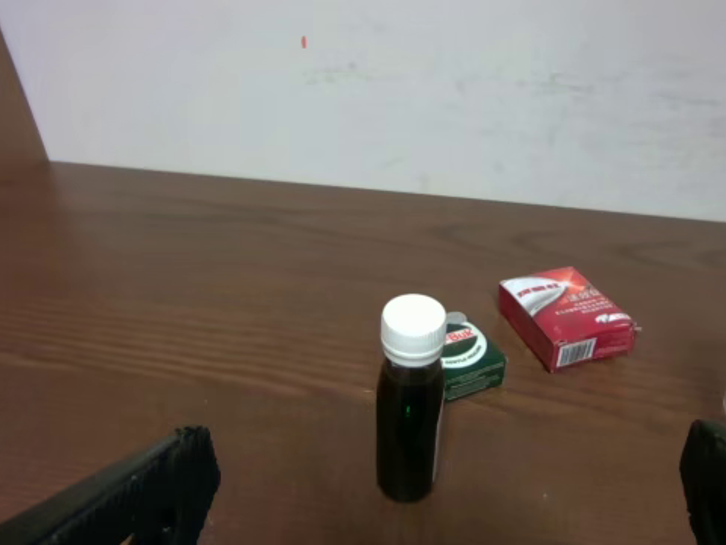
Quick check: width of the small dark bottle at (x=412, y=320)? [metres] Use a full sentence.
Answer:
To grasp the small dark bottle at (x=412, y=320), the gripper must open about 0.030 metres.
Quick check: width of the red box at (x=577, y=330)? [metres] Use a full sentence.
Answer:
To grasp the red box at (x=577, y=330), the gripper must open about 0.076 metres.
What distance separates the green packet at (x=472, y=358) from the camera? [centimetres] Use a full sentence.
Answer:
The camera sees the green packet at (x=472, y=358) at a depth of 32.4 centimetres.
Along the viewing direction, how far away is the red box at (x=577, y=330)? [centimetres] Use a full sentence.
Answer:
Relative to the camera, the red box at (x=577, y=330) sits at a depth of 34.8 centimetres.
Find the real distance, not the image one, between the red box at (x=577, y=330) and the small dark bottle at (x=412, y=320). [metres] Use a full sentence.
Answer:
In the real scene, the red box at (x=577, y=330) and the small dark bottle at (x=412, y=320) are separated by 0.175 metres, point to point.
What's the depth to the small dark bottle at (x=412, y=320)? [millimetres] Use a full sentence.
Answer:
Looking through the camera, the small dark bottle at (x=412, y=320) is about 214 millimetres away.
